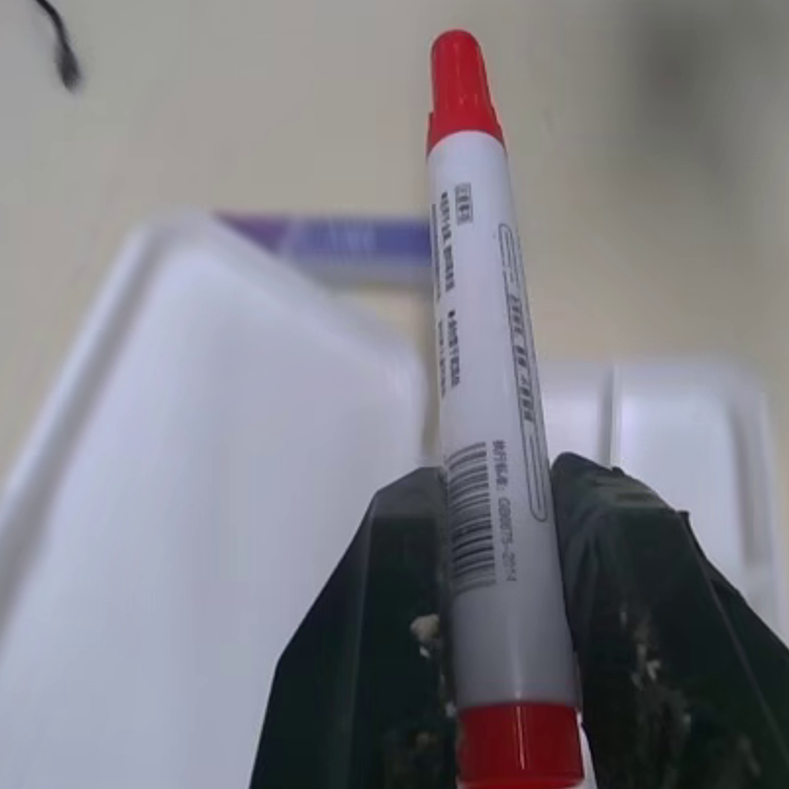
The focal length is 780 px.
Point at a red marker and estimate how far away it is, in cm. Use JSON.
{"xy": [507, 609], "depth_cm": 8.5}
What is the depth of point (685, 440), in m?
0.230
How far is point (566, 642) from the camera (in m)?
0.085
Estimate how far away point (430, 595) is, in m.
0.068
